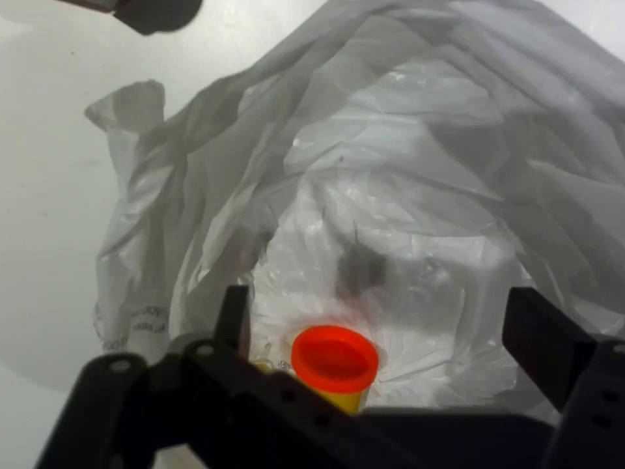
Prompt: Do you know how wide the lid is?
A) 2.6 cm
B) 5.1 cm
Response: B

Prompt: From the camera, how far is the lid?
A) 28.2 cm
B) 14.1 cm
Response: A

